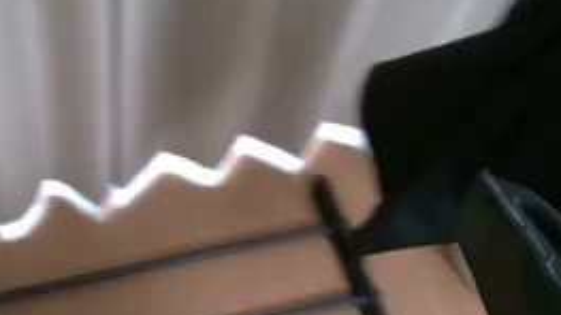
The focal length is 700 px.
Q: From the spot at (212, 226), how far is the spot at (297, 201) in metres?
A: 0.20 m.
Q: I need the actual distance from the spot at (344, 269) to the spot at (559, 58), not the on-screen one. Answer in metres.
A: 0.90 m.
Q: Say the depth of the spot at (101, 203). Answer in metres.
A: 1.35 m.
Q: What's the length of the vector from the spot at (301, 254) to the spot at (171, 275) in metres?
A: 0.27 m.
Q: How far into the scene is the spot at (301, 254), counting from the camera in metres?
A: 1.43 m.
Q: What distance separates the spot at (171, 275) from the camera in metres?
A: 1.33 m.
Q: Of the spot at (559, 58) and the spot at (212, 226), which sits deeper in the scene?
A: The spot at (212, 226).
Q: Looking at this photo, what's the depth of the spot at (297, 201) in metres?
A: 1.50 m.
